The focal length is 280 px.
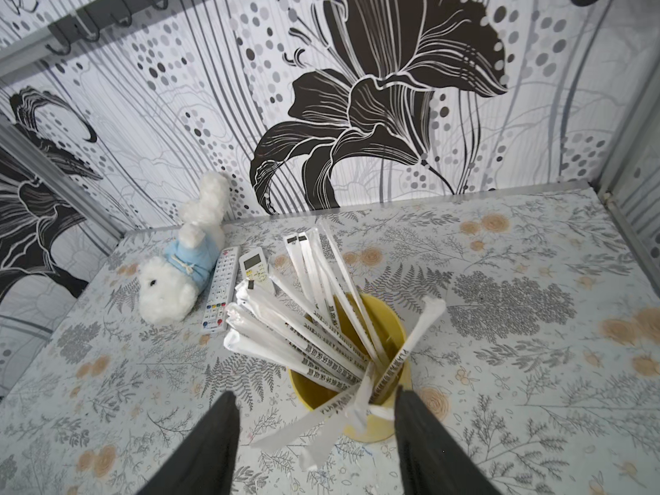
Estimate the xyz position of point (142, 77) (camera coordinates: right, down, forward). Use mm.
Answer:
(-346, -290, 493)

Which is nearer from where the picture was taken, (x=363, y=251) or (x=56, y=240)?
(x=363, y=251)

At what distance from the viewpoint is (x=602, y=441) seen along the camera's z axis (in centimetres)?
29.6

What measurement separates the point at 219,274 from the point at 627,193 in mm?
715

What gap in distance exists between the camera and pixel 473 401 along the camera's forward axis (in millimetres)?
342

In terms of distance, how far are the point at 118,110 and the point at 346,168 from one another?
48.0cm

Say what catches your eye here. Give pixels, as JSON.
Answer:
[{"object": "yellow cup", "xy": [375, 428]}]

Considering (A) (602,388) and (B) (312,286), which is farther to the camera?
(A) (602,388)

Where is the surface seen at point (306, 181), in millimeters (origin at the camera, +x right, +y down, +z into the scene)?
(-53, -135, 610)

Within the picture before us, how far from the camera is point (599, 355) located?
339mm

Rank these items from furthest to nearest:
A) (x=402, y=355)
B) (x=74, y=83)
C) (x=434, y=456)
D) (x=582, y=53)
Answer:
(x=74, y=83), (x=582, y=53), (x=402, y=355), (x=434, y=456)

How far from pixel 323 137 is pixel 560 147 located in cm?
40.4

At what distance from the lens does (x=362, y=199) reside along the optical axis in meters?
0.62

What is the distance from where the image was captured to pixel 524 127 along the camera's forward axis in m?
0.47

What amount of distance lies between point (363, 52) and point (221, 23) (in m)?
0.22

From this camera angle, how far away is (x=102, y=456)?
41.9 cm

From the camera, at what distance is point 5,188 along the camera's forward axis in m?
0.61

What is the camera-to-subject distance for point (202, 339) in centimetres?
50.1
